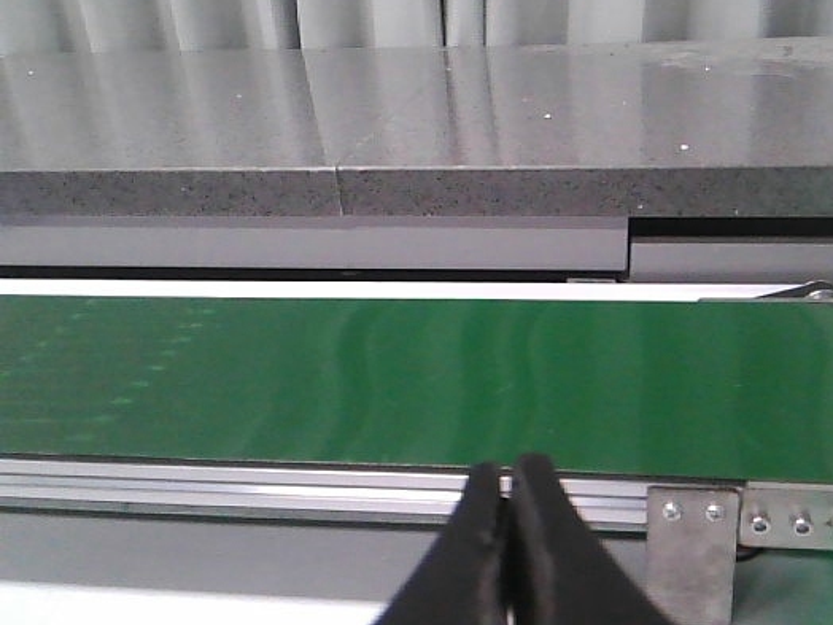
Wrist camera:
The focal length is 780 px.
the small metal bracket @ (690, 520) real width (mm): 33
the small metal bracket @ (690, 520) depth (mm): 293
